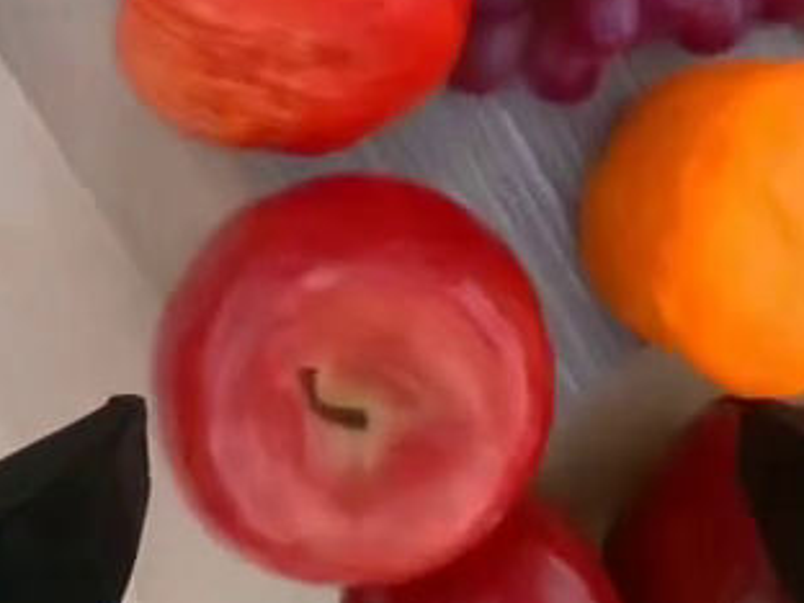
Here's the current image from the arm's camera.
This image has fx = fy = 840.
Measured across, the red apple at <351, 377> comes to 7 centimetres.
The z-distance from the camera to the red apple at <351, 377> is 14 centimetres.
